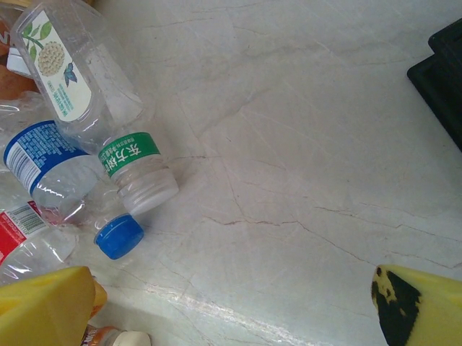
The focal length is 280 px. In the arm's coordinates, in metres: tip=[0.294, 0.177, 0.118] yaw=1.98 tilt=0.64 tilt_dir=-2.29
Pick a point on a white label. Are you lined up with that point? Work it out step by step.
White label: at (68, 90)
Where the gripper would land if it went straight down: (279, 241)
Gap right in the picture ≈ -0.126 m
Gap up in the picture ≈ 0.102 m
Picture right, in the arm's axes = (cos(yaw), sin(yaw)) = (cos(1.98), sin(1.98)) = (-0.398, 0.917)
Picture up, in the arm's axes = (-sin(yaw), cos(yaw)) = (-0.917, -0.398)
Move = gap right × picture right + gap up × picture up = -0.126 × (-0.398, 0.917) + 0.102 × (-0.917, -0.398) = (-0.043, -0.156) m
Goal = tip + move = (0.294, 0.177) + (-0.043, -0.156) = (0.251, 0.021) m
Distance to move = √((-0.043)² + (-0.156)²) = 0.162 m
Lined up (within 0.02 m)? 0.162 ≥ 0.02, so no
